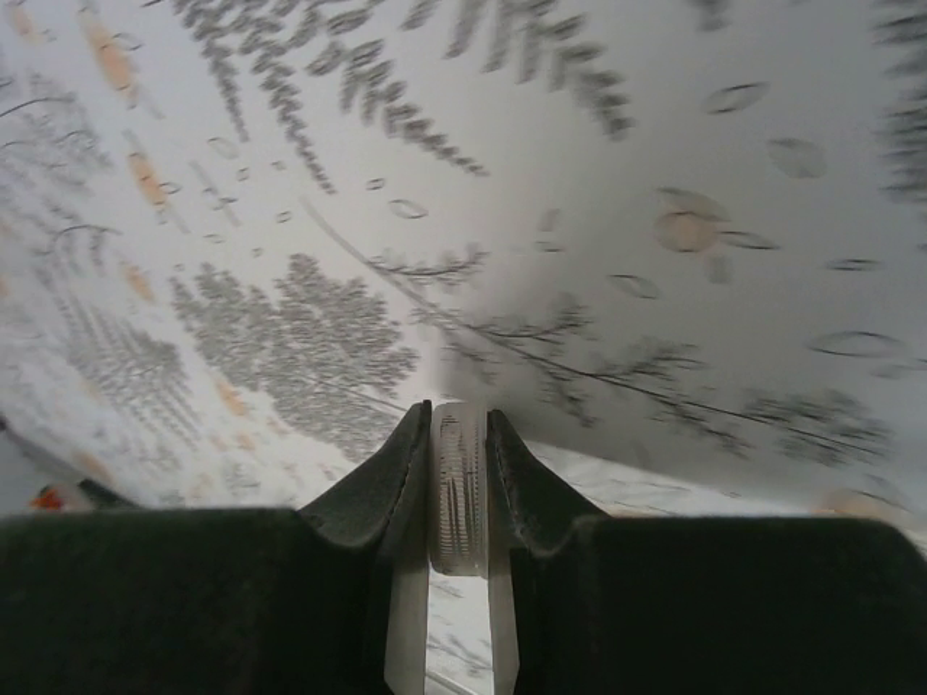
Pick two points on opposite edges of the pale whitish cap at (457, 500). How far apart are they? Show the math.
Actual span ≈ 3.9 cm
Opposite edges: (457, 403), (457, 575)
Apparent span = 575 − 403 = 172 px
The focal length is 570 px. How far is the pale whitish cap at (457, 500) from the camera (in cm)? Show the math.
Distance from the camera = focal length × actual span / apparent span = 570 × 3.9 / 172 = 12.9 cm
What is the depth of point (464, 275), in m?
0.127
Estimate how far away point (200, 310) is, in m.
0.208
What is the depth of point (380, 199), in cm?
12.7
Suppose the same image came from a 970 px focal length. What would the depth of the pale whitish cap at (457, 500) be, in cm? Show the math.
Distance from the camera = focal length × actual span / apparent span = 970 × 3.9 / 172 = 22.0 cm
